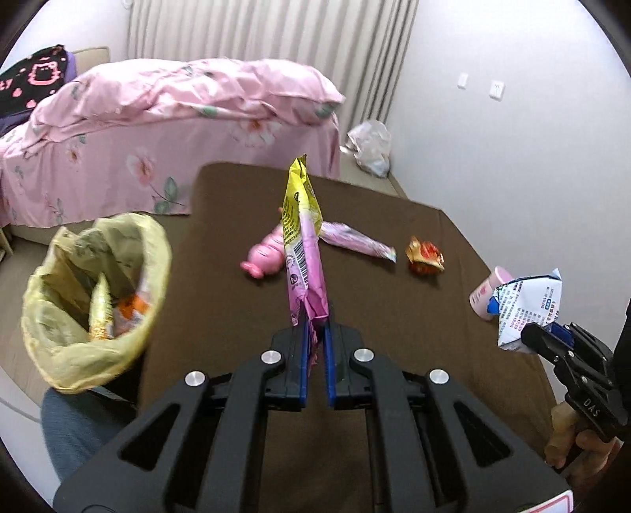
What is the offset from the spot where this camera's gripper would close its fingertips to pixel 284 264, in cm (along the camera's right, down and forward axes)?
(-3.0, -2.2, 12.5)

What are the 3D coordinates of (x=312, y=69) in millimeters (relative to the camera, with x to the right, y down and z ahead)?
(0, -382, 402)

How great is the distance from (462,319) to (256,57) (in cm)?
235.9

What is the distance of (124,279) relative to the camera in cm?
29.6

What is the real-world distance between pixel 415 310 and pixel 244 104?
492 millimetres

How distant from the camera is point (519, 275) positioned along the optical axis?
25.55 inches

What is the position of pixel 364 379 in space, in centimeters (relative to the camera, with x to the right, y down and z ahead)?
(1.7, 4.2, 7.0)

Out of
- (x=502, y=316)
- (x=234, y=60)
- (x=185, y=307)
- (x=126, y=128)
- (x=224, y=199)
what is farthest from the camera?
(x=234, y=60)

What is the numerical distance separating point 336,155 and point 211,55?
208.4 cm

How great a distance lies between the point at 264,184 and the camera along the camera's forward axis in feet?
1.26

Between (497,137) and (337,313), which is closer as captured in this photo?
(337,313)

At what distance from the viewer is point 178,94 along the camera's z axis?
415 mm

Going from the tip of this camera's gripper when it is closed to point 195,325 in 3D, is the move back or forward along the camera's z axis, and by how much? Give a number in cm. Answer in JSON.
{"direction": "forward", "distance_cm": 5.2}

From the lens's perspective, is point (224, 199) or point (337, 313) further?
point (224, 199)

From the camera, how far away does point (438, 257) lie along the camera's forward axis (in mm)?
329

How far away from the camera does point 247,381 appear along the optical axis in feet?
0.21

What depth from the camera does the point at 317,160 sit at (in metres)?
0.52

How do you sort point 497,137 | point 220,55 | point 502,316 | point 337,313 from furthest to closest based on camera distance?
point 220,55
point 497,137
point 337,313
point 502,316

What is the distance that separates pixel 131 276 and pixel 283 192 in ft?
0.93

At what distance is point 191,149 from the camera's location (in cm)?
47.2

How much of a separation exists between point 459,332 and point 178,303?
0.32 metres

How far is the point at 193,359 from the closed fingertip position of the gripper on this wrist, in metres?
0.11

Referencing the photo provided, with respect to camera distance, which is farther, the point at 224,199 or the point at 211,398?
the point at 224,199

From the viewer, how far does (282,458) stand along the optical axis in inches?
4.83

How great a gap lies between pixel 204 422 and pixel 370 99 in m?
2.41

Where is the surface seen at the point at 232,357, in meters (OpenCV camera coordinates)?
(-0.064, 0.084, 0.173)

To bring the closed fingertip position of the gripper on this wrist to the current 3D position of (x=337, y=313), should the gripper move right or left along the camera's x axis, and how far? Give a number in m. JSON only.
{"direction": "right", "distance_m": 0.025}
